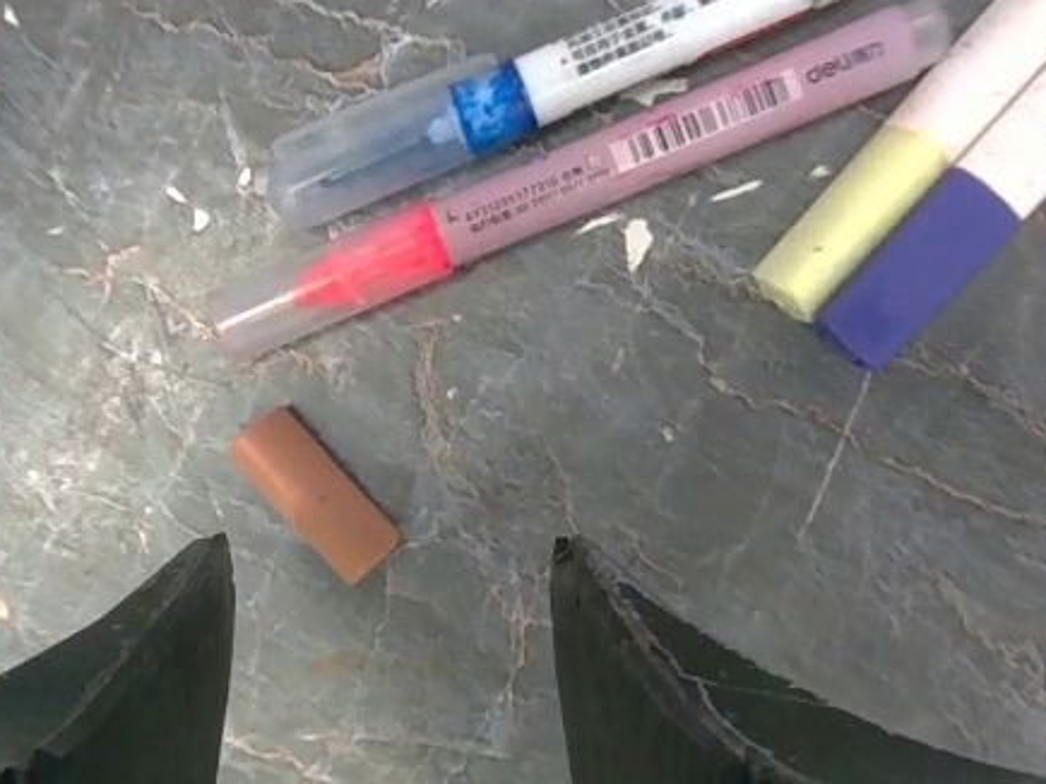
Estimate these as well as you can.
Could a parallel gripper set to 0.03 m close around the stubby brown plastic cap? Return a boolean.
true

Checking: how far is the grey marbled table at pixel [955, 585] from my camera right now in meters? Just the number.
0.168

What does the stubby brown plastic cap measure lengthwise in meters? Just the number.
0.031

How far is the slim white-barrelled marker pens at pixel [708, 10] away from the stubby brown plastic cap at pixel [316, 491] in meters? Just the number.
0.095

